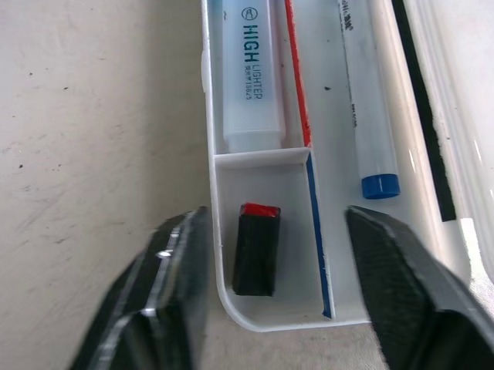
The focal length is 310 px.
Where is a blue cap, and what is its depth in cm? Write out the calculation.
Location: (380, 186)
Edge pixels: (362, 189), (398, 184)
Size in the image = sqrt((398 - 362)**2 + (189 - 184)**2) = 36 px
Actual size ~ 1.3 cm
Distance from the camera = focal length * actual size / size in the image = 310 * 1.3 / 36 = 11.2 cm
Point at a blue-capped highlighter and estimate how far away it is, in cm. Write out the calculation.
Location: (251, 68)
Edge pixels: (222, 76), (277, 75)
Size in the image = sqrt((277 - 222)**2 + (76 - 75)**2) = 55 px
Actual size ~ 2.2 cm
Distance from the camera = focal length * actual size / size in the image = 310 * 2.2 / 55 = 12.4 cm
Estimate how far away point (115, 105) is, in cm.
13.8
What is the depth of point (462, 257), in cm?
10.2
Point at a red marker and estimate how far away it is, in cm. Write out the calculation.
Location: (257, 249)
Edge pixels: (252, 295), (260, 205)
Size in the image = sqrt((260 - 252)**2 + (295 - 205)**2) = 90 px
Actual size ~ 3.2 cm
Distance from the camera = focal length * actual size / size in the image = 310 * 3.2 / 90 = 11.0 cm
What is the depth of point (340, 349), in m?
0.108
